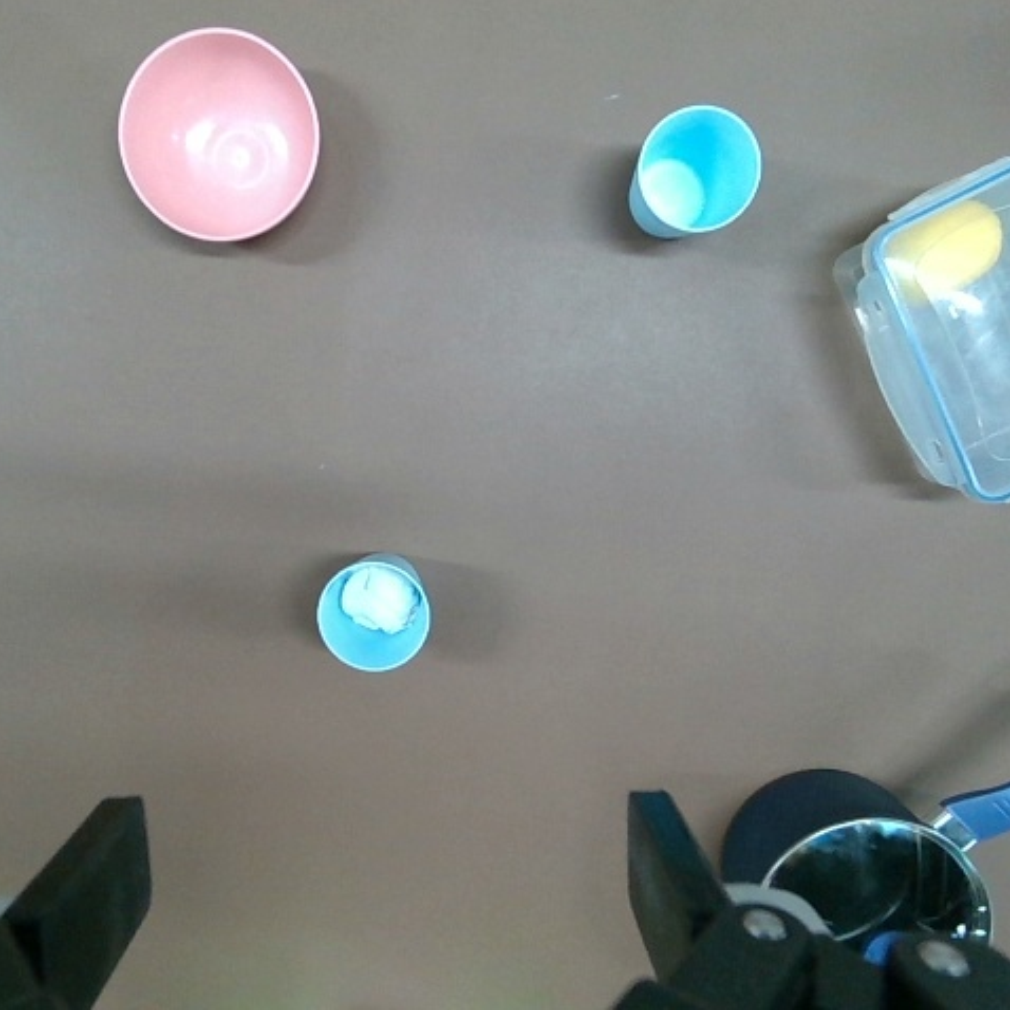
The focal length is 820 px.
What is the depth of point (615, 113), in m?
0.576
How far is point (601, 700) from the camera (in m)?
0.640
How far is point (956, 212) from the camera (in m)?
0.519
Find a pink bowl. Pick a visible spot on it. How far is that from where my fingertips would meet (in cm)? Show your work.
Where the fingertips would meet: at (390, 803), depth ≈ 16.4 cm
Pink bowl: at (218, 134), depth ≈ 58.1 cm
Forward = object depth − fingertip depth = 58.1 − 16.4 = 41.7 cm
Right of the fingertips ≈ -15.1 cm
Down from the fingertips ≈ -32.6 cm
Total distance = √(forward² + right² + down²) = √(41.7² + (-15.1)² + (-32.6)²) = 55.0 cm
